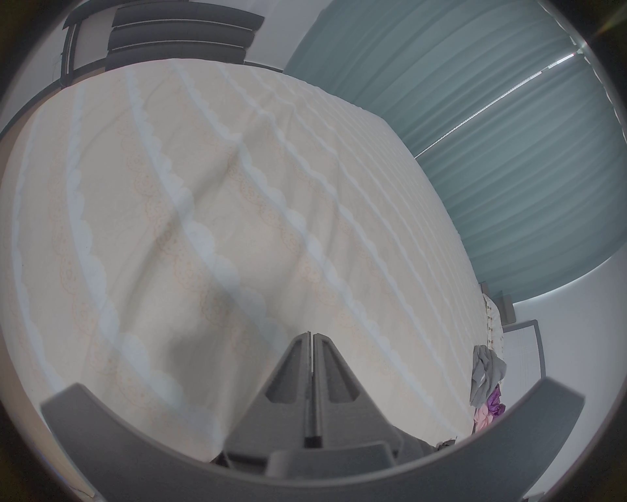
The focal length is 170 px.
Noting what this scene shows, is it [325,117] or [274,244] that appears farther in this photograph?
[325,117]

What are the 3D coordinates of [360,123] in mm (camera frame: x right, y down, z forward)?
(158, -426, 472)

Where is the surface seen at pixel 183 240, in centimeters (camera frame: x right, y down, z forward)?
(-8.7, -0.8, 9.8)

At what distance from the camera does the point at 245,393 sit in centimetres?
8.7

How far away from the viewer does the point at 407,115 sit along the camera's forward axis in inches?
38.15

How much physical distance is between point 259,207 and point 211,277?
0.236 ft

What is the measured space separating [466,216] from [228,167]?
1.618 metres

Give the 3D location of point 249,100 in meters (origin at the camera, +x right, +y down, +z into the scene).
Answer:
(-0.094, -0.224, 0.192)

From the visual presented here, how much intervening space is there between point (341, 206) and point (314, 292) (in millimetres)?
118

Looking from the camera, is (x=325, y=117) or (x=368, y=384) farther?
(x=325, y=117)

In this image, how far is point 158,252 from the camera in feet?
0.281

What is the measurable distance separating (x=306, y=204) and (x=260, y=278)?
9.2 centimetres

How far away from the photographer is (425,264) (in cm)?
31.5

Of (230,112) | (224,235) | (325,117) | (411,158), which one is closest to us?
(224,235)

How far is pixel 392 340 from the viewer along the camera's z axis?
18.2cm

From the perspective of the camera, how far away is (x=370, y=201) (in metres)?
0.263

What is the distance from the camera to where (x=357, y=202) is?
9.32 inches

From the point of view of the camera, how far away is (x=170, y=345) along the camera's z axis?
7.4cm

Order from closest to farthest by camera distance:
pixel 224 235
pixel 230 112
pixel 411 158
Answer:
pixel 224 235 → pixel 230 112 → pixel 411 158

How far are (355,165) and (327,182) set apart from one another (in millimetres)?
117

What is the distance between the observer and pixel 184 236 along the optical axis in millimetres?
99

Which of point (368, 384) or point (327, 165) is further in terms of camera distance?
point (327, 165)

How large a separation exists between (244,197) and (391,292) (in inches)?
8.06
